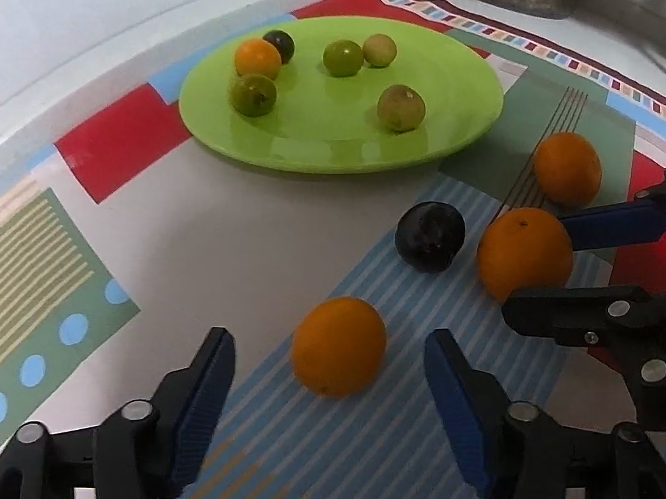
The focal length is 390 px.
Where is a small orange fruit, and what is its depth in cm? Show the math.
Location: (339, 342)
Opposite edges: (323, 394), (352, 297)
Apparent size = sqrt((352 - 323)^2 + (394 - 297)^2) = 101 px
True size: about 3.4 cm
Distance = focal length * true size / apparent size = 390 * 3.4 / 101 = 13.1 cm
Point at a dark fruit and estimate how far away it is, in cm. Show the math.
Location: (430, 230)
Opposite edges: (402, 216), (457, 252)
Apparent size = sqrt((457 - 402)^2 + (252 - 216)^2) = 66 px
True size: about 2.7 cm
Distance = focal length * true size / apparent size = 390 * 2.7 / 66 = 16.0 cm
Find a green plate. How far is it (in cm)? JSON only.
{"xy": [321, 124], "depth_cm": 23.2}
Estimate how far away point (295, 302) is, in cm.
16.0
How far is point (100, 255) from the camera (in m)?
0.179
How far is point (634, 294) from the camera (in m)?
0.087
